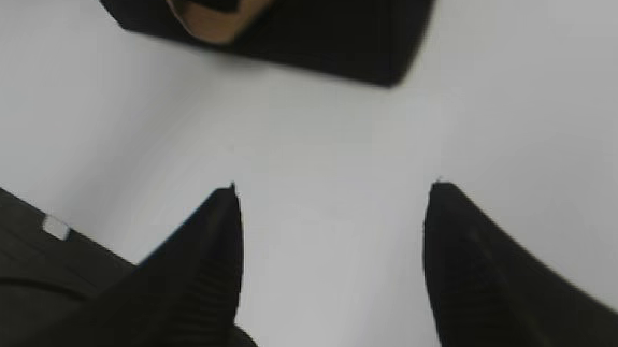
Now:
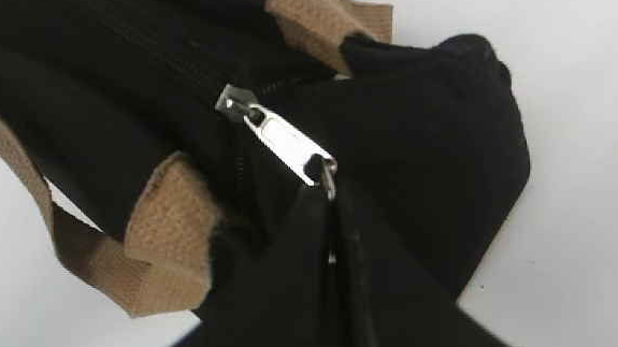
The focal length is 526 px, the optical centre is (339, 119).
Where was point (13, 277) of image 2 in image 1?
[111, 116]
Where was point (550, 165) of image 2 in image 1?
out of view
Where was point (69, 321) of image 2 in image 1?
[173, 126]
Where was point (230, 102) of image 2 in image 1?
out of view
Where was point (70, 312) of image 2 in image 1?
[172, 120]
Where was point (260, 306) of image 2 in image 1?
on the gripper
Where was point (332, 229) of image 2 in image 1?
on the gripper
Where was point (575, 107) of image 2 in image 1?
out of view
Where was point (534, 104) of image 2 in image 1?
out of view
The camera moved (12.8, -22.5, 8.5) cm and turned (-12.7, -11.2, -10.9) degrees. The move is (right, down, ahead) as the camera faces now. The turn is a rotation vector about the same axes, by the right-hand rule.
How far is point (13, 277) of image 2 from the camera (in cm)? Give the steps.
Match in image 1: (111, 116)
Lens distortion: small
Corrected for the turn = (111, 116) rotated by (12.7, 11.2, 10.9) degrees = (235, -31)
Disparity in y = -31 − 277 = -308 px
Pixels from centre = -31 − 119 = -150 px
Depth = (focal length × move down − pixels from centre × move ahead) / disparity = (526 × (-22.5) − (-150) × 8.5) / (-308) = (-11835 − (-1275)) / (-308) = -10560 / (-308) = 34.3 cm
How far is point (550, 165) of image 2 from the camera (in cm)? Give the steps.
Match in image 1: out of view, so can't triangulate
Depth by eye ≈ 28.5 cm
